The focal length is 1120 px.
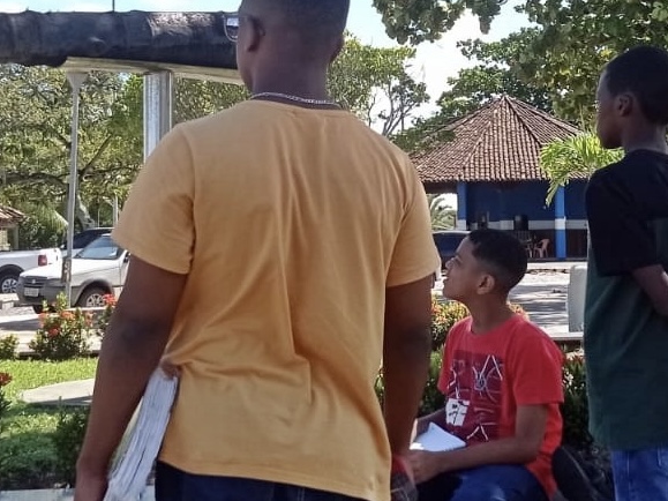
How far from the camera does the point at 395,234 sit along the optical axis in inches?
87.2

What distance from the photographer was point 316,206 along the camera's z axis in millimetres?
2056

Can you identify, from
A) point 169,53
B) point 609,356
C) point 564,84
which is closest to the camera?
point 609,356

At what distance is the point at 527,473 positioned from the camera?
3.45 meters

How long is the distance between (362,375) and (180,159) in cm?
53

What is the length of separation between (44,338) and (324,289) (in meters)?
9.10

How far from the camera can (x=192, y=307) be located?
6.83ft

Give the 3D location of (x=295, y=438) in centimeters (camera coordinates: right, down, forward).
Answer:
(-7, 33, 200)

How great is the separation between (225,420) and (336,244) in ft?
1.24

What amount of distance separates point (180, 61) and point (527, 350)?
10.3ft

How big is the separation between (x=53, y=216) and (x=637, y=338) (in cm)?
4236

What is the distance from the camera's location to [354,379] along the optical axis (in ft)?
6.93

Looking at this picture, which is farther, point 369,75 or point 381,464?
point 369,75

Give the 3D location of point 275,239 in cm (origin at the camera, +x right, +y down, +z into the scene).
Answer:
(-11, -2, 200)

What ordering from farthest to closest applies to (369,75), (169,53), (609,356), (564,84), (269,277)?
(369,75) → (564,84) → (169,53) → (609,356) → (269,277)

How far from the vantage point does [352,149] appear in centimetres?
212

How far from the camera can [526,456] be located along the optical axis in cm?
341

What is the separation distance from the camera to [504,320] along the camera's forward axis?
358 cm

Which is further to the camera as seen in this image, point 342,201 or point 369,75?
point 369,75

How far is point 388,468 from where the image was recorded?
217 centimetres

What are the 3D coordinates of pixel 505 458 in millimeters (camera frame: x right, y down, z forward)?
(513, 619, 3414)

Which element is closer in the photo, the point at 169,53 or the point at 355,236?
the point at 355,236

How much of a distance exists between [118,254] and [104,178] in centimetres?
1996
